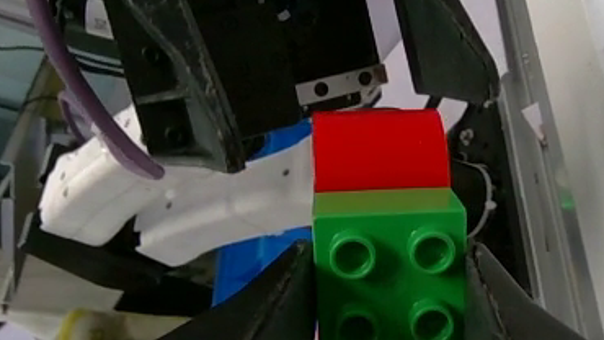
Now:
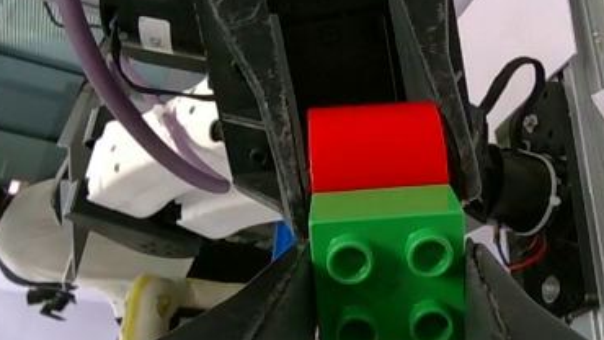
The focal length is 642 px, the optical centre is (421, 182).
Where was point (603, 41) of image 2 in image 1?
[531, 61]
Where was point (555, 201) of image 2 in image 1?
[491, 206]
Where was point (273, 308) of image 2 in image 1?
on the gripper
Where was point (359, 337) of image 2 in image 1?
moved
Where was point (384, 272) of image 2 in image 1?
moved
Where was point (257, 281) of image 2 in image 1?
on the gripper
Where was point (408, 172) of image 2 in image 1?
moved
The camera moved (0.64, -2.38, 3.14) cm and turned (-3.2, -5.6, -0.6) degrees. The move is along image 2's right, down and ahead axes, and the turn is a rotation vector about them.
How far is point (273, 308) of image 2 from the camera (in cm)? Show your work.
In image 1: it moves with the camera, so can't triangulate
Depth ~ 10.0 cm
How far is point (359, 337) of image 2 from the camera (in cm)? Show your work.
In image 1: it moved, so can't triangulate
Depth ~ 13.4 cm
